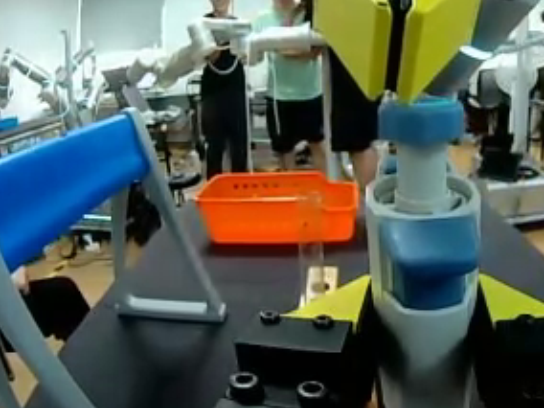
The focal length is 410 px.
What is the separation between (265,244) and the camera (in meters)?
0.738

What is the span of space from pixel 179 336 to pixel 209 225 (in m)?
0.271

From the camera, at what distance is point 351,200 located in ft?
2.640

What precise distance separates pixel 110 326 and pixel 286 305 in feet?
0.835

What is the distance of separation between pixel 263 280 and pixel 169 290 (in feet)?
0.487

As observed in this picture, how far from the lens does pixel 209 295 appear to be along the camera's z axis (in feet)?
1.710

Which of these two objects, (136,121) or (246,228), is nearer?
(136,121)

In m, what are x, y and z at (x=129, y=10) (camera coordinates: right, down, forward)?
(-2.382, -2.672, 5.459)

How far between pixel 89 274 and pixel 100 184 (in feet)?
7.218

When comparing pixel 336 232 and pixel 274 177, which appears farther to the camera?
pixel 274 177

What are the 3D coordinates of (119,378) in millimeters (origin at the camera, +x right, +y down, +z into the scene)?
(-194, 204, 427)

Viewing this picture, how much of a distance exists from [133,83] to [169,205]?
1794 millimetres

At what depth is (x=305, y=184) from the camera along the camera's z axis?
823mm

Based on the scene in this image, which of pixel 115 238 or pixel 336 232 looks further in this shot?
pixel 336 232

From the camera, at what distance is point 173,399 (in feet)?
1.303

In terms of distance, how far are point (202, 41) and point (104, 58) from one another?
495.4cm

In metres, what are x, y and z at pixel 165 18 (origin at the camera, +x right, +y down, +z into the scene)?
(-1.720, -2.519, 5.395)

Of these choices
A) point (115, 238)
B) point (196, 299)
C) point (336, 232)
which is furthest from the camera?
point (336, 232)

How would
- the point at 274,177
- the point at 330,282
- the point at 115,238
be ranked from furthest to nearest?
the point at 274,177, the point at 115,238, the point at 330,282

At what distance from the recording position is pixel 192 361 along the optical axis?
45.7 cm

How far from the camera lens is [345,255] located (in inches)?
26.20

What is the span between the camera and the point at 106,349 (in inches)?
18.78

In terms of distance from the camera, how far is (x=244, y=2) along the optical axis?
16.689ft
